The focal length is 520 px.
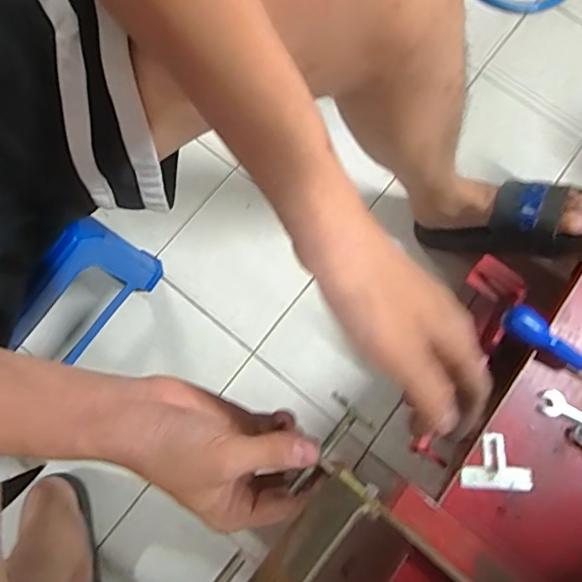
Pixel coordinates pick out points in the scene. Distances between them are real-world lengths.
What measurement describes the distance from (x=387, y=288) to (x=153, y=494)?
0.595 m

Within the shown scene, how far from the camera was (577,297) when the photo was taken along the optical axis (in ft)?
1.988

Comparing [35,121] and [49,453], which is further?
[35,121]

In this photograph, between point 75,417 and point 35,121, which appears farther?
point 35,121

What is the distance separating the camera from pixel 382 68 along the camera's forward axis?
0.344 m

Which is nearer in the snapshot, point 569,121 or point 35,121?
point 35,121

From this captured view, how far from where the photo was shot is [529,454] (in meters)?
0.567

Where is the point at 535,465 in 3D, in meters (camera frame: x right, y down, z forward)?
(0.242, 0.172, 0.564)

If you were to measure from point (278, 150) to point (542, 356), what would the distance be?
1.520 ft

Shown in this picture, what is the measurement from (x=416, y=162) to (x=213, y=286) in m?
0.354

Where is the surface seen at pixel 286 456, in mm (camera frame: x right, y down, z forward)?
(-4, 92, 305)

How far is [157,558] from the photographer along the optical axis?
26.91 inches

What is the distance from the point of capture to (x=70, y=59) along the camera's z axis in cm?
32.2

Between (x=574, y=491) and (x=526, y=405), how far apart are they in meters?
0.086

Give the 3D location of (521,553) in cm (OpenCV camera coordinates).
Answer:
(22.4, 25.6, 56.2)

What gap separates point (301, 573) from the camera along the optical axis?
26.8 centimetres

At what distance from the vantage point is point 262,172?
268mm

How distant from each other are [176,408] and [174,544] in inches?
18.43

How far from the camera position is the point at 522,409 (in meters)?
0.581

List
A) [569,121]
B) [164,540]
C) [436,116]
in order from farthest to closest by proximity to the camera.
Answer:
1. [569,121]
2. [164,540]
3. [436,116]

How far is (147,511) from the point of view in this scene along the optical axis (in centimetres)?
70.7

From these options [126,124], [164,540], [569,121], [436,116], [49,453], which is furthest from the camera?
[569,121]

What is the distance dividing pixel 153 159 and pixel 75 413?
19.9cm
